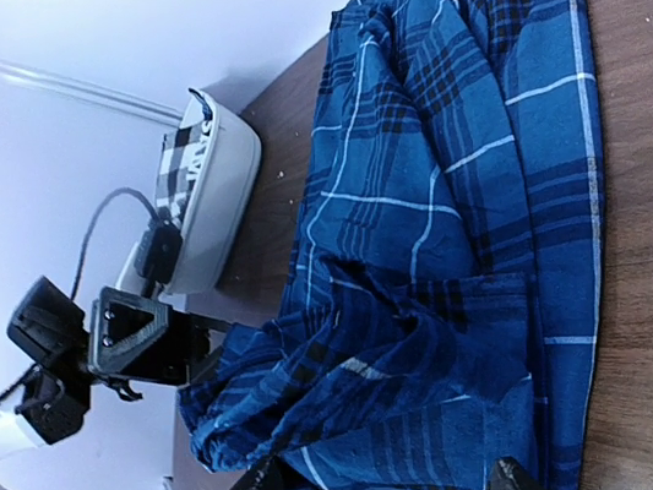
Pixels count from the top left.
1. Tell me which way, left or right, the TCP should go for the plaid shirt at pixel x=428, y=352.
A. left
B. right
B. right
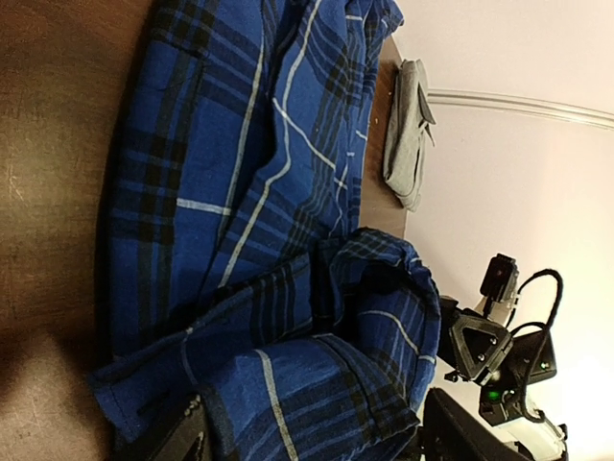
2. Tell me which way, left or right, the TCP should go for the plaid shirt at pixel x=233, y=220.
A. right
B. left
B. left
